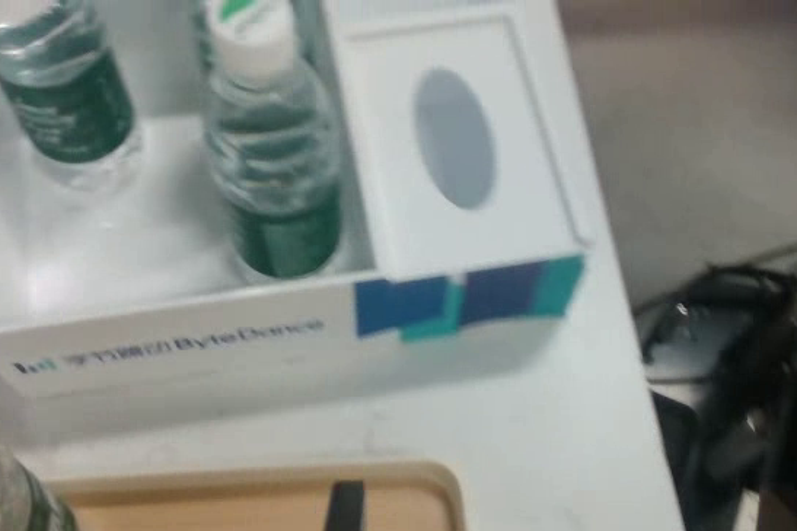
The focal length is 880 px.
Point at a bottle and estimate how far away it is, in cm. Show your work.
Pixel: (48, 51)
Edges: (12, 106), (114, 58)
Size in pixels = √((114 - 12)² + (106 - 58)²) = 113 px
Physical size ≈ 5.5 cm
Depth = focal length × physical size / size in pixels = 880 × 5.5 / 113 = 42.8 cm
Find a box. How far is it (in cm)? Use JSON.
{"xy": [93, 292], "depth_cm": 48.7}
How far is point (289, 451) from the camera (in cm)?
45.6
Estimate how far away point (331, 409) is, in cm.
46.5
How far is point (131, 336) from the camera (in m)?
0.421
